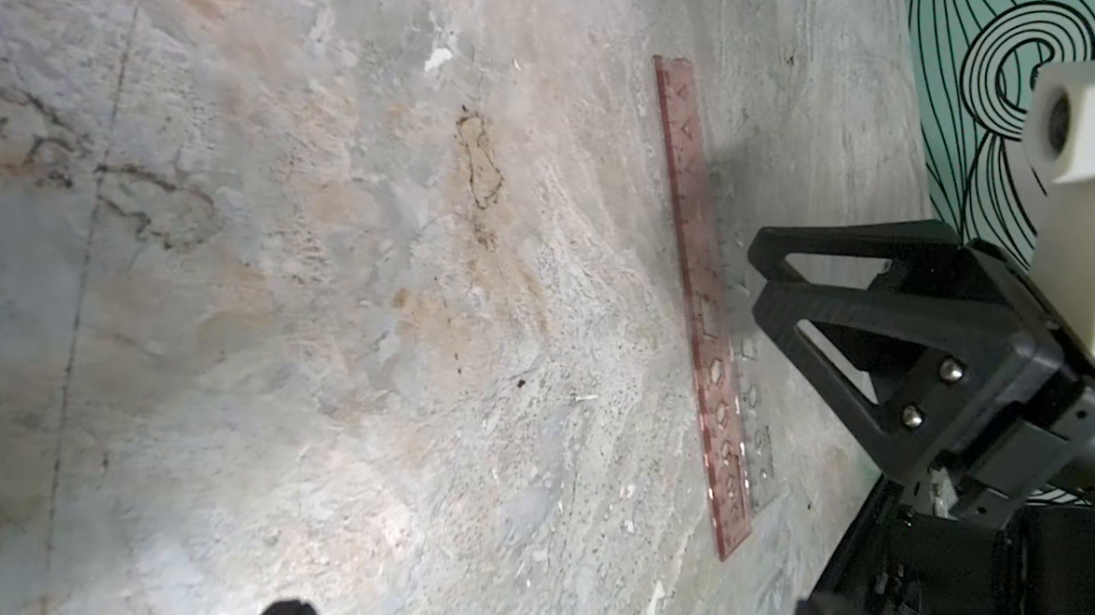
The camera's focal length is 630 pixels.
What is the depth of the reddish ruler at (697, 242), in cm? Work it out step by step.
Actual size ≈ 21.0 cm
Opposite edges: (674, 58), (736, 547)
Size in pixels = √((736 - 674)² + (547 - 58)²) = 493 px
Distance = focal length · actual size / size in pixels = 630 · 21.0 / 493 = 26.8 cm
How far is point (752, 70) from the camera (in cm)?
33.0
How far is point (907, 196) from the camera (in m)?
0.53
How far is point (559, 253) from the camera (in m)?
0.22
